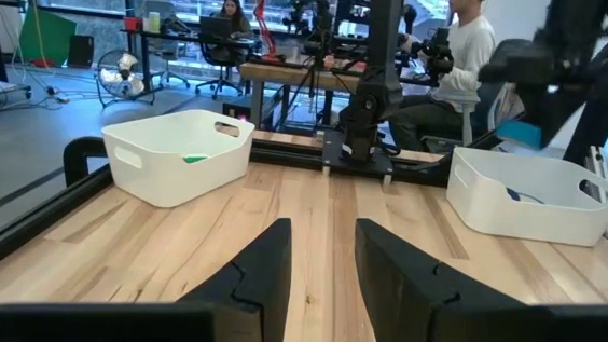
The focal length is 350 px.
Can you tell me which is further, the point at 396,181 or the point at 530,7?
the point at 530,7

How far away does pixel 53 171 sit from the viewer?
7.493 ft

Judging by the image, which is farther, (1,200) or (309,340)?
(1,200)

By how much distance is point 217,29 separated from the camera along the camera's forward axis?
3420 millimetres

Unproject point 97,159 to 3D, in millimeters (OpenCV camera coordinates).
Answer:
(-321, -18, 530)

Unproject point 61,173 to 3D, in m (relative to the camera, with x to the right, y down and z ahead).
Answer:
(-1.614, 0.014, 2.260)

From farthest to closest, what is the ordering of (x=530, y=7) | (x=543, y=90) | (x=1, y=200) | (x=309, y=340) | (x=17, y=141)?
(x=530, y=7)
(x=17, y=141)
(x=1, y=200)
(x=543, y=90)
(x=309, y=340)

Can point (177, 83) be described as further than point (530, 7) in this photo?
Yes

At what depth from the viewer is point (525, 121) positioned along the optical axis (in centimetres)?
47.8

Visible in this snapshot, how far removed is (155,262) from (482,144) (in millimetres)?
555

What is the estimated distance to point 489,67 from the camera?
0.475 m

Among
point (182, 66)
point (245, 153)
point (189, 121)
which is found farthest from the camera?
point (182, 66)

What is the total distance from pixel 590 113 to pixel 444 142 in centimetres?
170.6

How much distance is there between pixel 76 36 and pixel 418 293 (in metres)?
5.202

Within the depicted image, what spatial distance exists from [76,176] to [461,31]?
1.911 meters

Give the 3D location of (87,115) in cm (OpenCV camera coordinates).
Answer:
(-214.6, -54.5, 337.7)

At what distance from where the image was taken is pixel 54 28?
153.53 inches

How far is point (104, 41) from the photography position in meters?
4.332

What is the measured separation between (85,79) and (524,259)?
487.9 centimetres

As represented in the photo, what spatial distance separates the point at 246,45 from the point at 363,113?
3.129m

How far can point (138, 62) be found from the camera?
3.727 m

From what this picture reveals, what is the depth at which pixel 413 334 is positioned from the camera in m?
0.068

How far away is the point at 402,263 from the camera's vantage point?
0.075m
